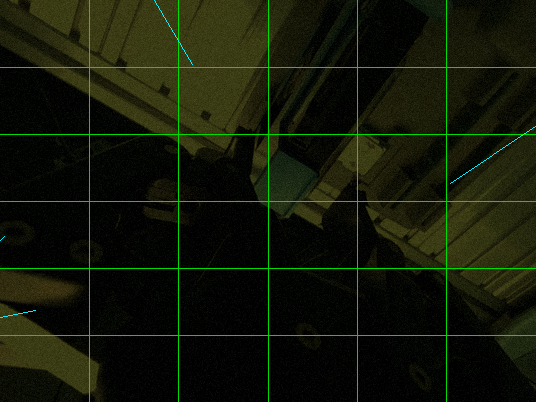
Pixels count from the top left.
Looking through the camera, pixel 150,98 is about 28.2 centimetres away.
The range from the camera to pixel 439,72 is 25.6 centimetres.
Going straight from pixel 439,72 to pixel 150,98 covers 23.6 centimetres.
